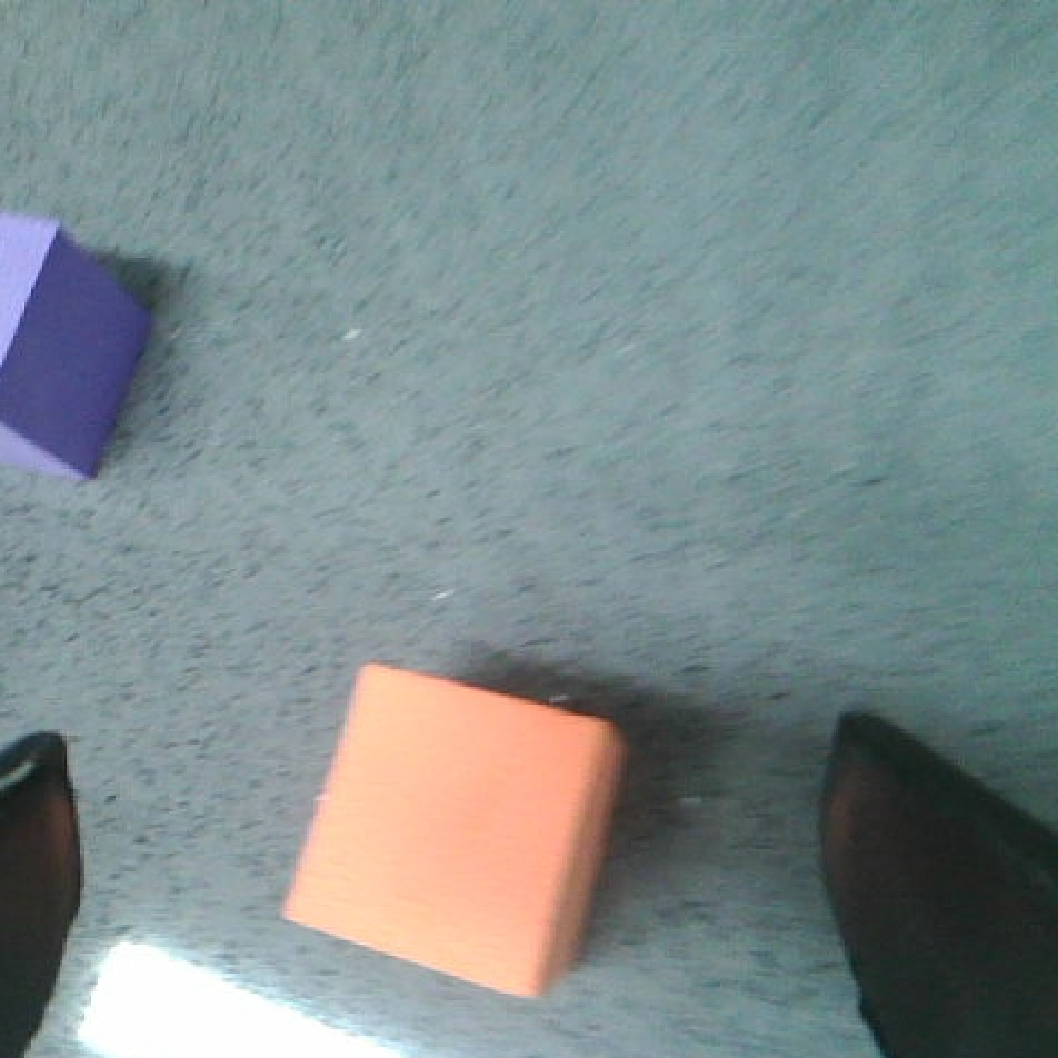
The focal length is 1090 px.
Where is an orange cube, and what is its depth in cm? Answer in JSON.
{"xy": [456, 845], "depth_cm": 24.1}
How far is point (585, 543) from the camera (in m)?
0.32
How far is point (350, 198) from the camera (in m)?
0.38
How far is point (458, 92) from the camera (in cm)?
38.2
